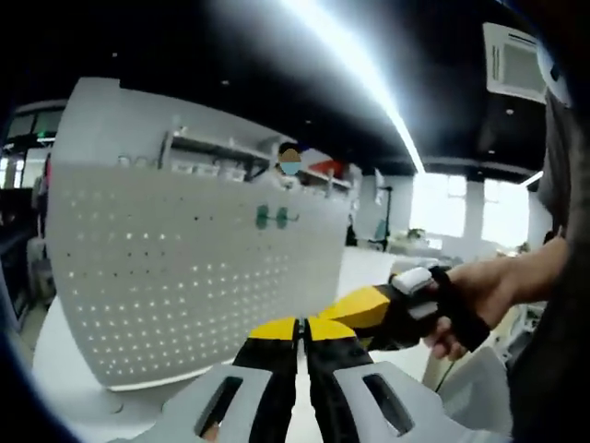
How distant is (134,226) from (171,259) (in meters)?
0.075

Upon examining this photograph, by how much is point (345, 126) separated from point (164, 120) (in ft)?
9.967

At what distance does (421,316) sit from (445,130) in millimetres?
3986

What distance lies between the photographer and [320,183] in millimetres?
3994

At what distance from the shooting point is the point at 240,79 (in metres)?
1.966

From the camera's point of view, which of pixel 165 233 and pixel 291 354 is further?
pixel 165 233

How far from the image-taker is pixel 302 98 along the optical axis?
247.4 centimetres

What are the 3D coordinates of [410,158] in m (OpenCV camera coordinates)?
(2.868, -1.719, 4.187)

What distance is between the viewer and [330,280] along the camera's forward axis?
1.938 feet

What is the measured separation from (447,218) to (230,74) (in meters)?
5.424

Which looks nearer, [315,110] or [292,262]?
[292,262]

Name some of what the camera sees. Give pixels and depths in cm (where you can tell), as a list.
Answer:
- white perforated mounting plate (184, 277): 25.6 cm
- bright ceiling light strip (359, 65): 150.1 cm
- white table (74, 388)

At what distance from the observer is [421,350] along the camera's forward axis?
375mm

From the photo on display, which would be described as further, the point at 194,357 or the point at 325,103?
the point at 325,103

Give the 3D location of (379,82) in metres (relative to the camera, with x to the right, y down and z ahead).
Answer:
(0.959, -1.687, 1.707)

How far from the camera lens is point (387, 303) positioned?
114 millimetres

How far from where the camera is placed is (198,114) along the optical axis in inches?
91.11

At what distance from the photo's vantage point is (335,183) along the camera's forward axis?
434.9 cm
